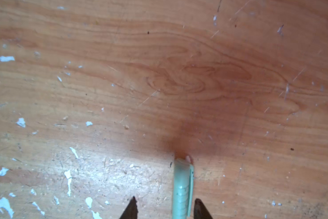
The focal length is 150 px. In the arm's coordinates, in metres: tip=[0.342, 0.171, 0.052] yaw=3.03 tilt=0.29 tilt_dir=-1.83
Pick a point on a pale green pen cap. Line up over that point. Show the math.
Pale green pen cap: at (181, 193)
Where the gripper would land: (161, 175)
Gap right in the image ≈ 0.015 m
Gap up in the image ≈ -0.006 m
Image right, in the arm's axes = (cos(yaw), sin(yaw)) = (cos(3.03), sin(3.03)) = (-0.994, 0.111)
Image up, in the arm's axes = (-sin(yaw), cos(yaw)) = (-0.111, -0.994)
Move = gap right * image right + gap up * image up = 0.015 * (-0.994, 0.111) + (-0.006) * (-0.111, -0.994) = (-0.014, 0.008) m
New position = tip + move = (0.342, 0.171) + (-0.014, 0.008) = (0.328, 0.179) m
Length of the move = sqrt((-0.014)^2 + 0.008^2) = 0.016 m
Lined up before moving (within 0.02 m)? 0.016 < 0.02, so yes
